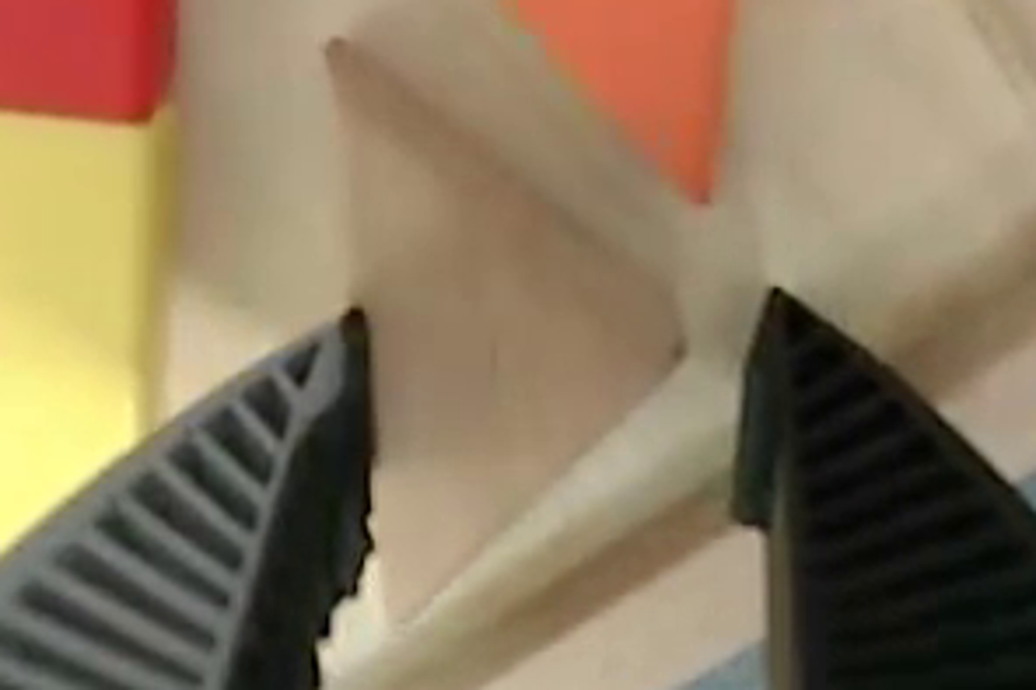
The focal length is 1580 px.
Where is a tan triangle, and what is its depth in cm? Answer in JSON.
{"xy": [526, 337], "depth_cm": 12.7}
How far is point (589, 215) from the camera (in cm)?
12.5
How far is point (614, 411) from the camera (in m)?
0.130
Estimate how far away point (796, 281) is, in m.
0.126
